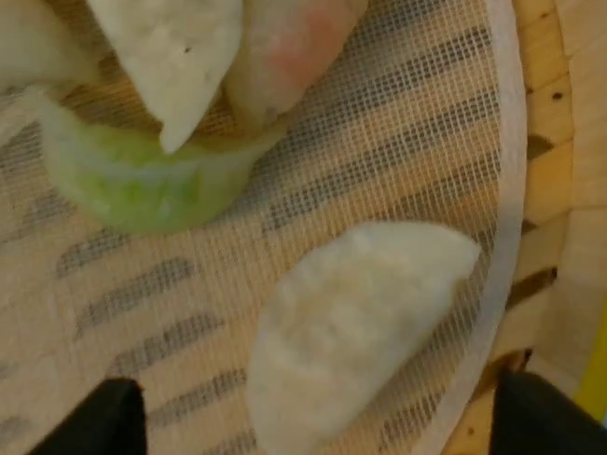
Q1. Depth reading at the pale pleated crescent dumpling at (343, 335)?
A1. 19.3 cm.

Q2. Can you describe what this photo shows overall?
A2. Several dumpling-shaped pieces lie on a pale woven cloth inside a round steamer or basket with a light wooden rim. Most are whitish, while one is green and another has a pinkish-orange patch. Dark, blurry shapes show at the two bottom corners.

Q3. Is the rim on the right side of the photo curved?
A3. Yes, it's curved.

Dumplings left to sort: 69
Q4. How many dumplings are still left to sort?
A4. There are 69 dumplings left to sort.

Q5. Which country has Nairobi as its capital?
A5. Nairobi is the capital of Kenya.

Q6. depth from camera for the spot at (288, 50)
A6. 18.4 cm.

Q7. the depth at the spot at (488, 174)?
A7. 19.7 cm.

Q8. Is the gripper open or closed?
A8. The gripper looks open, with its two dark tips far apart at the bottom corners.

